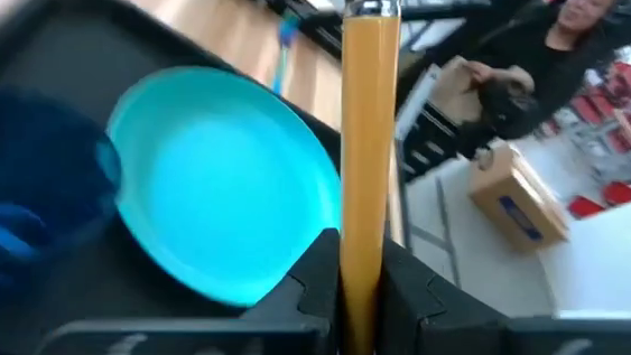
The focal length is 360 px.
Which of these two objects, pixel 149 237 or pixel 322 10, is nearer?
pixel 149 237

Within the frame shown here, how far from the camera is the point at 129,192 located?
29.8cm

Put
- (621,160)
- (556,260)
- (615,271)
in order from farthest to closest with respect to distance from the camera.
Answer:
(621,160) → (556,260) → (615,271)

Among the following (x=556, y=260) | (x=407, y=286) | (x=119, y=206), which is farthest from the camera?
(x=556, y=260)

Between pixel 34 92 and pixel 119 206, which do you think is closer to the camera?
pixel 119 206

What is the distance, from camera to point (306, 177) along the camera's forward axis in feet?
1.49

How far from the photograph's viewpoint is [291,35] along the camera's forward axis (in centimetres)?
61.6

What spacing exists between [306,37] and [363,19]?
62.9 cm

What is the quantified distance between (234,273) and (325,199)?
0.15 m

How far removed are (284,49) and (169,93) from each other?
0.879 feet

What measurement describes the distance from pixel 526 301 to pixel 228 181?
3.12 meters

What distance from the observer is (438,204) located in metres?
2.66

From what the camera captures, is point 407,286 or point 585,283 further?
point 585,283

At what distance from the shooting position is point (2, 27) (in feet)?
0.98

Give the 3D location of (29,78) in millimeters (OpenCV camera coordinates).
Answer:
(-245, -84, 312)

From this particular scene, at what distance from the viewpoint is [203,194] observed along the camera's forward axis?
1.177ft

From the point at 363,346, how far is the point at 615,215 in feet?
13.04

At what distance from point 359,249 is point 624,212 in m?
3.98

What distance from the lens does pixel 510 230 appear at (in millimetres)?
3056

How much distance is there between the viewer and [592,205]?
378.9 cm

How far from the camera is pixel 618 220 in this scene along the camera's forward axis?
3.04 metres

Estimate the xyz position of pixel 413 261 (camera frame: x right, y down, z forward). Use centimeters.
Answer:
(2.2, 1.9, 8.1)

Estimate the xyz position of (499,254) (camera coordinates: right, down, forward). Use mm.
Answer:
(1478, 622, 2870)
